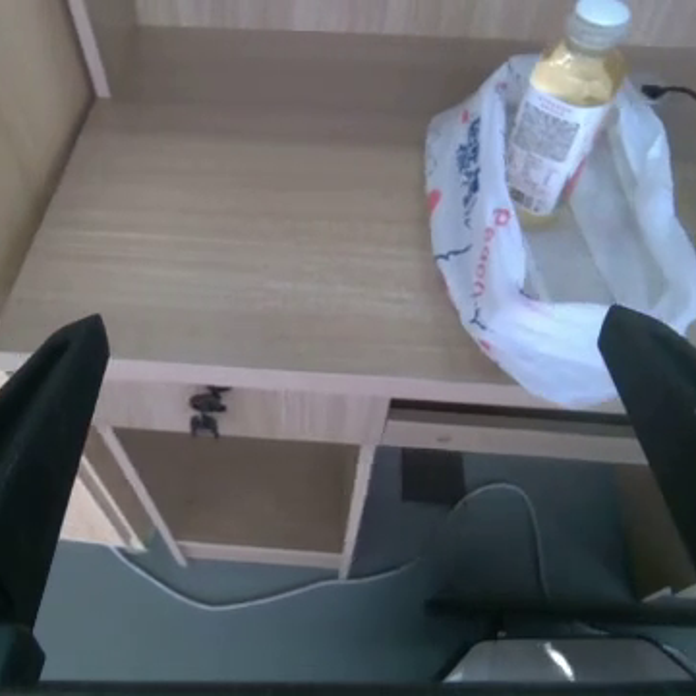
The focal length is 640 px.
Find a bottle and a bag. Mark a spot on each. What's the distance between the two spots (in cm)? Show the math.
Bottle: pixel (577, 74), depth ≈ 46.5 cm
Bag: pixel (534, 335), depth ≈ 42.1 cm
Gap in the image plane ≈ 20.0 cm
Depth gap = 46.5 - 42.1 = 4.4 cm
Distance = √(gap in the image plane² + depth gap²) = √(20.0² + 4.4²) = 20.5 cm
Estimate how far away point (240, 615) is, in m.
1.072
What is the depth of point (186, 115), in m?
0.665
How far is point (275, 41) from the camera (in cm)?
74.2
